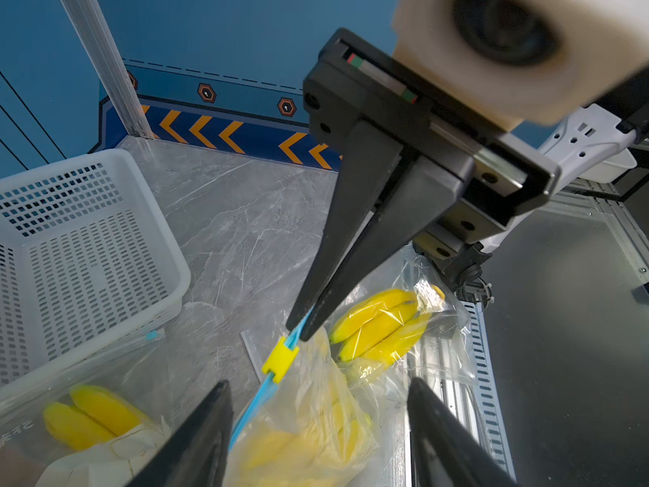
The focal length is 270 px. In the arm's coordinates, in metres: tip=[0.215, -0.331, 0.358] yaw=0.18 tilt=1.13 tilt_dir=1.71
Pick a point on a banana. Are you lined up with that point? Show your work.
Banana: pixel (71, 427)
Going straight down, the gripper lands at: (300, 447)
Gap right in the picture ~ -0.276 m
Gap up in the picture ~ 0.015 m
Picture right, in the arm's axes = (cos(yaw), sin(yaw)) = (cos(0.18), sin(0.18)) = (0.984, 0.179)
Picture up, in the arm's axes = (-sin(yaw), cos(yaw)) = (-0.179, 0.984)
Move = gap right * picture right + gap up * picture up = -0.276 * (0.984, 0.179) + 0.015 * (-0.179, 0.984) = (-0.274, -0.035) m
New position = tip + move = (0.215, -0.331) + (-0.274, -0.035) = (-0.059, -0.366) m
Length of the move = sqrt((-0.274)**2 + (-0.035)**2) = 0.276 m
Lined up (within 0.02 m)? 0.276 >= 0.02, so no
